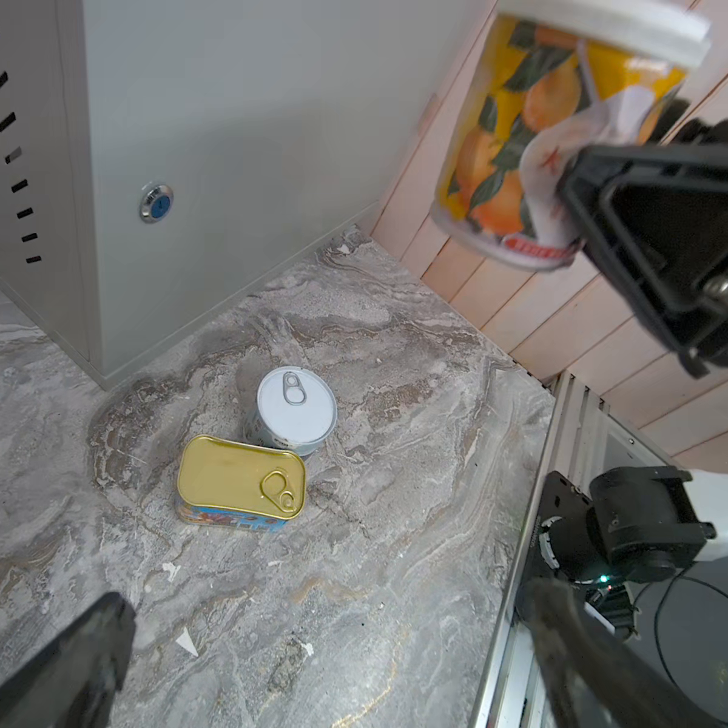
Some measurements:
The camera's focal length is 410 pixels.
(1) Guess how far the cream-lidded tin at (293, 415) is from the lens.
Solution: around 36.0 cm
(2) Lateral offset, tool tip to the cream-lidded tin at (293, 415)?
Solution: 2.7 cm left
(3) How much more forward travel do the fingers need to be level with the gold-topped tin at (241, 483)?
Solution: around 19.2 cm
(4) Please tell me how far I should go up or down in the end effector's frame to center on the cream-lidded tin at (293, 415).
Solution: 10.4 cm down
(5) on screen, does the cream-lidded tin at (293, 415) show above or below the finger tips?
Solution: above
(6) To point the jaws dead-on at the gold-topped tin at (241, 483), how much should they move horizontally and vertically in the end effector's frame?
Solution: 6.6 cm left, 12.9 cm down
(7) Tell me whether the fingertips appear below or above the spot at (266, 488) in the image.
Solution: below
